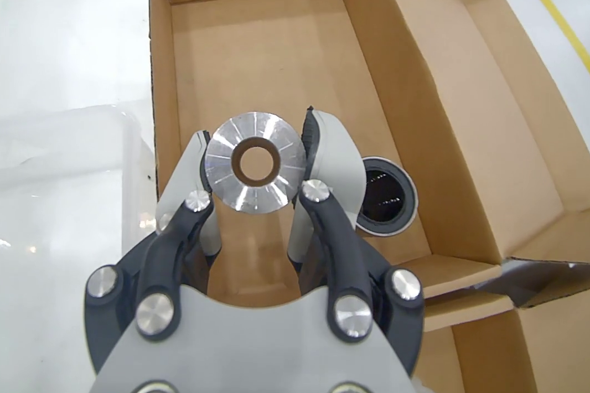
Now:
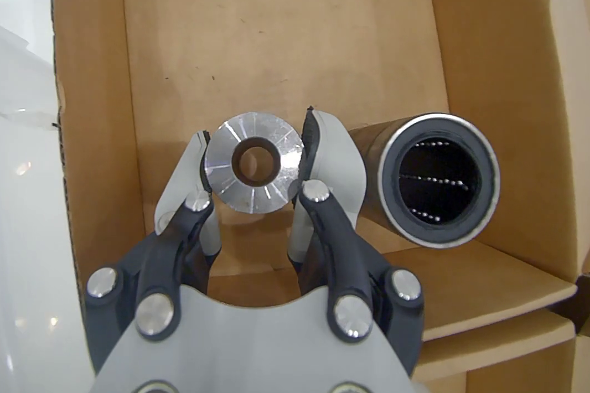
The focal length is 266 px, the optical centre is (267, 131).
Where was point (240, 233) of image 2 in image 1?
[259, 260]
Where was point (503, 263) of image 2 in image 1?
[453, 262]
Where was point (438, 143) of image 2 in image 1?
[378, 174]
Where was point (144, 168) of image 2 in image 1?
hidden
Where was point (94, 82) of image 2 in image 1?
[167, 153]
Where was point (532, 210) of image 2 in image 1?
[460, 217]
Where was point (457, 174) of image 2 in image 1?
[393, 192]
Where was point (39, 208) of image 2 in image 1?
[109, 249]
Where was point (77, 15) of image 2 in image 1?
[161, 115]
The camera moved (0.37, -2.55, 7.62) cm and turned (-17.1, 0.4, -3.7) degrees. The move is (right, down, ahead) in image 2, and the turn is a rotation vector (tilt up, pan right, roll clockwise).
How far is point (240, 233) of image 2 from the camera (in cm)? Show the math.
In image 1: (259, 260)
Lens distortion: small
With the camera's turn undone = (259, 260) rotated by (17.1, -0.4, 3.7) degrees = (253, 171)
Disparity in y = 171 - 233 = -62 px
Pixels from centre = 171 - 131 = 40 px
Depth = (focal length * move down - pixels from centre * move ahead) / disparity = (266 * (-2.55) - 40 * 7.62) / (-62) = (-678.3 - 304.8) / (-62) = -983.1 / (-62) = 15.9 cm
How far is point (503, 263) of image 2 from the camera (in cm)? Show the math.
In image 1: (453, 262)
Lens distortion: too large to triangulate
Depth ≈ 13.2 cm
